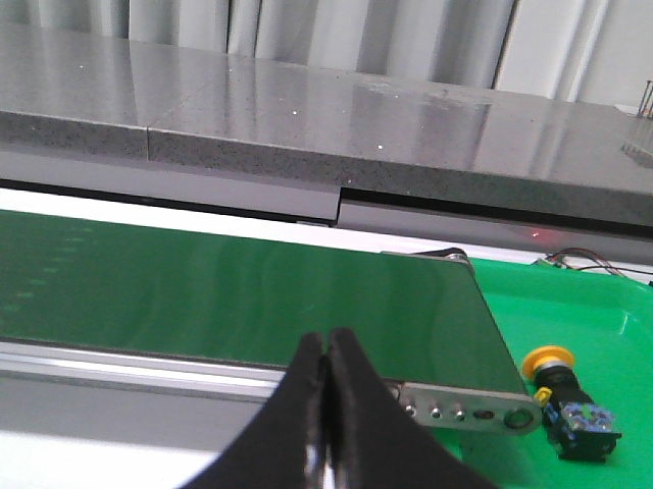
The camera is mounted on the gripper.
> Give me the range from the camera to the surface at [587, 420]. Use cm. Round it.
33 centimetres
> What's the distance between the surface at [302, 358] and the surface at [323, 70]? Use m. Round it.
1.04 metres
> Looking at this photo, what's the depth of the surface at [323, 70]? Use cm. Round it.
107 centimetres
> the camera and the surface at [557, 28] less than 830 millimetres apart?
no
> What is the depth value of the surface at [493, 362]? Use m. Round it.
0.31 metres
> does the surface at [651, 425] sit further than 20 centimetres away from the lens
yes
